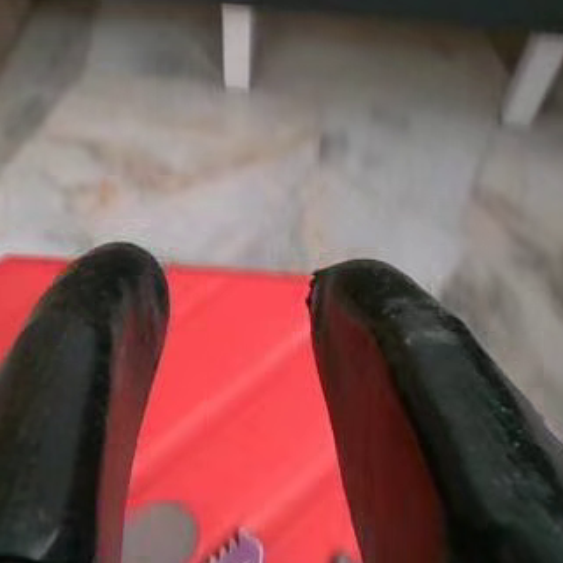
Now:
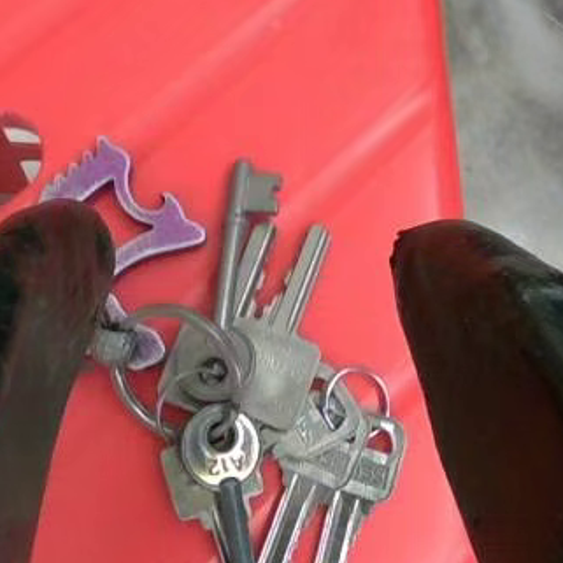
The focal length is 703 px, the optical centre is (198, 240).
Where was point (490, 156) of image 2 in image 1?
hidden
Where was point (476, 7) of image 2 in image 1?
[495, 297]
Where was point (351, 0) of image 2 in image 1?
hidden
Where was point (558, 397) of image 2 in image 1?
on the gripper
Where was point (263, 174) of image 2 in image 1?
out of view
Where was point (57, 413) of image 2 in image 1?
on the gripper
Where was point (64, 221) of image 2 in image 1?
on the gripper
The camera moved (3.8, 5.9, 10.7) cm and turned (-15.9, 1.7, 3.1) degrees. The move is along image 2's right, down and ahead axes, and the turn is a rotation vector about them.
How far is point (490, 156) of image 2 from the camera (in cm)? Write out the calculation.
Same point in image 1: hidden, so can't triangulate
Depth ≈ 67.1 cm
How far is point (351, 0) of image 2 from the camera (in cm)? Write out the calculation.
Same point in image 1: hidden, so can't triangulate
Depth ≈ 20.3 cm
